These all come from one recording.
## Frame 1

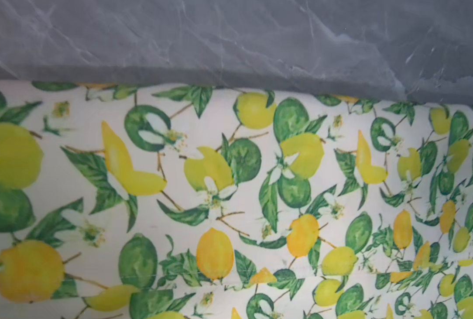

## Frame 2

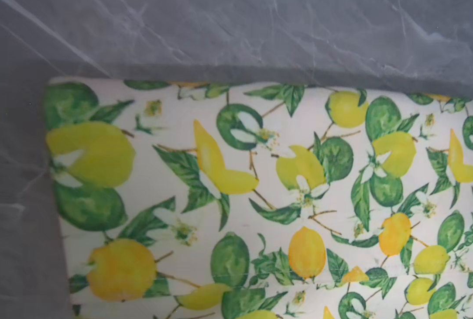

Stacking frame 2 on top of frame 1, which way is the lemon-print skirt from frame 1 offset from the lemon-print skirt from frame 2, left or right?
left
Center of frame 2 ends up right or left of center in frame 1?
left
